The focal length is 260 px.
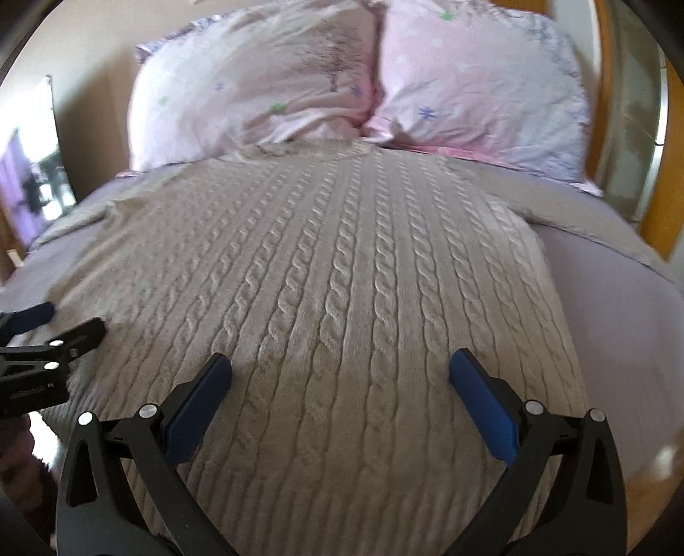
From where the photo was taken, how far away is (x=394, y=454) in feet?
0.290

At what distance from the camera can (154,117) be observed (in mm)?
347

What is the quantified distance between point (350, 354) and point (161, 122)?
534mm

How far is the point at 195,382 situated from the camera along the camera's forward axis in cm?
8.4

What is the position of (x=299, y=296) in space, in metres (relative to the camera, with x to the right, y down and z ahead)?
(-0.025, 0.010, 0.152)

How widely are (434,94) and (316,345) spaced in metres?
0.403

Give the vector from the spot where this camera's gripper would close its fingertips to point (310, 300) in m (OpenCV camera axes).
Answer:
(-0.019, -0.024, 0.020)

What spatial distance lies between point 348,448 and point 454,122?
43.9 cm

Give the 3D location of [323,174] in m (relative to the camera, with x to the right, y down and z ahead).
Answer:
(-0.022, -0.124, 0.297)

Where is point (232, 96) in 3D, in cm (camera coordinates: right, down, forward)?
(-18.1, -30.3, 33.5)

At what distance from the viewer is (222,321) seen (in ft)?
0.450

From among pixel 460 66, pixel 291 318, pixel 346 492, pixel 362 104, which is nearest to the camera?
pixel 346 492

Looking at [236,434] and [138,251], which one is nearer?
[236,434]

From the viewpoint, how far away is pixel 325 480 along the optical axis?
81mm

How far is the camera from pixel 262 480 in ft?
0.262

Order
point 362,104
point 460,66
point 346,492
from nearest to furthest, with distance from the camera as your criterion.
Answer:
1. point 346,492
2. point 460,66
3. point 362,104

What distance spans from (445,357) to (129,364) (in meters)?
0.174

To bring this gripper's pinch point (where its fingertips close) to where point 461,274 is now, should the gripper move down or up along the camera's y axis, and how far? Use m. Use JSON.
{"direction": "up", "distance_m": 0.039}

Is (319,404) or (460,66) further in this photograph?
(460,66)

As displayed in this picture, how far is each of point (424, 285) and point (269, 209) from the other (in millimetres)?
157

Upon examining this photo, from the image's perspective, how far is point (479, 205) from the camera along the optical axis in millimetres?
230

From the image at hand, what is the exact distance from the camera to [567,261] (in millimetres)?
182

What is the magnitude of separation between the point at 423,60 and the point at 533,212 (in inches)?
11.36

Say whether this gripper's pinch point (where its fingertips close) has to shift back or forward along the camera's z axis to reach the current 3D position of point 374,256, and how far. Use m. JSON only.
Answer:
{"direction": "forward", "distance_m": 0.048}

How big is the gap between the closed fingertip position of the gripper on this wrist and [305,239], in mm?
97

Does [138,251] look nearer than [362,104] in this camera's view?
Yes

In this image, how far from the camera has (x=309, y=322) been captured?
137 mm
